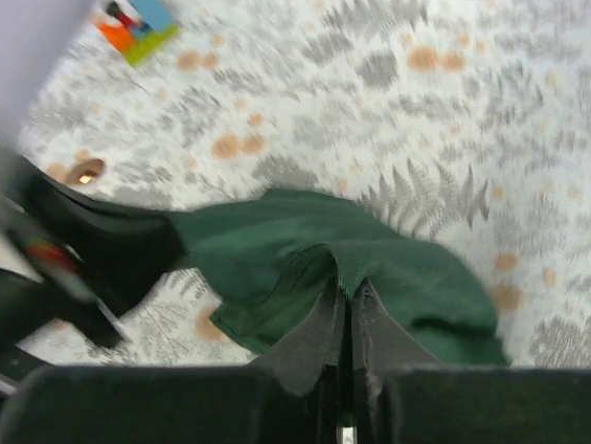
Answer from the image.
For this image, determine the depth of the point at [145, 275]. Looks like 29 cm.
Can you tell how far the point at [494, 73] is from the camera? Maybe 54 cm.
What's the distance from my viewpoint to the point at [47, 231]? That's 23 cm.
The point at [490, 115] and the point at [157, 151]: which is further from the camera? The point at [157, 151], it's more distant.
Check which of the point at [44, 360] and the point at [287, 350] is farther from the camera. The point at [44, 360], I'd say.
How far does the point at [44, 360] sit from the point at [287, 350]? My estimate is 62 cm.
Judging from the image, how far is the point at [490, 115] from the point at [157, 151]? I'd say 45 cm.
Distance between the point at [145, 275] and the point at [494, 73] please It comes to 47 cm.
